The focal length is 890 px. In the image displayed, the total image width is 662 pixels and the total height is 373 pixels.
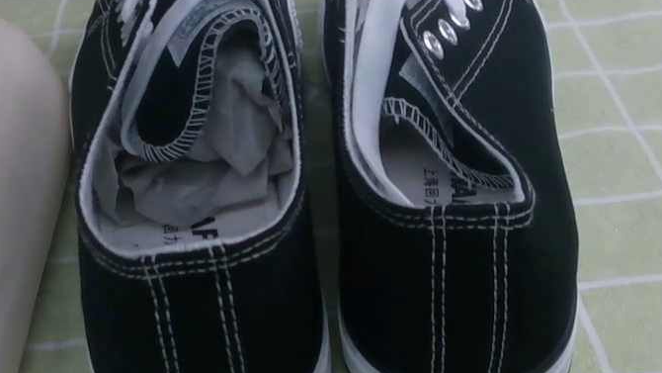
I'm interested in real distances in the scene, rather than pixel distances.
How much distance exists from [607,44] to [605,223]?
0.114 meters

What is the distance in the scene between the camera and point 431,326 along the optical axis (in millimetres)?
228

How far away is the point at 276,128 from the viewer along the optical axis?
0.881 ft

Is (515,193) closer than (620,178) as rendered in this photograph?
Yes

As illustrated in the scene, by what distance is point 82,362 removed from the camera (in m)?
0.292

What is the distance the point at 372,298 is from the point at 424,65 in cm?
6.4

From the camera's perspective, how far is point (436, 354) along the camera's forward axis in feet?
0.760

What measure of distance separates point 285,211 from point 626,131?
0.190 m

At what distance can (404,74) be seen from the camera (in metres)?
0.247

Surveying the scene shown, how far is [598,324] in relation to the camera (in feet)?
0.940

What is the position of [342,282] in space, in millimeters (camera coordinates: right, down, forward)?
(3, 28, 262)

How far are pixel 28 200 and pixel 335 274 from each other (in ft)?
0.341

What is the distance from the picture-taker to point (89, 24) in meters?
0.322

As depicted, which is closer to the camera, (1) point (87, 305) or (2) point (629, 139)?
(1) point (87, 305)

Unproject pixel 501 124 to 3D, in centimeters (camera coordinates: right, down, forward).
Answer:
(4.4, -1.6, 23.3)

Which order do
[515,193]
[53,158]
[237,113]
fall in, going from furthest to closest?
1. [53,158]
2. [237,113]
3. [515,193]

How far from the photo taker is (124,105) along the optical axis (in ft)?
0.839

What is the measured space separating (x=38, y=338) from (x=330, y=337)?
101 millimetres

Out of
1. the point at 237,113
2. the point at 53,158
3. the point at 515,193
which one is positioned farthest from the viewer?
the point at 53,158

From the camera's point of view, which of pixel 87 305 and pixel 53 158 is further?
pixel 53 158

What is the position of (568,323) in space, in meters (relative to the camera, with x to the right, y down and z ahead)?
(0.064, 0.036, 0.238)

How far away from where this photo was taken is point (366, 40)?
0.848ft

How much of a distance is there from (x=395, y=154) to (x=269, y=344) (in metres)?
0.063
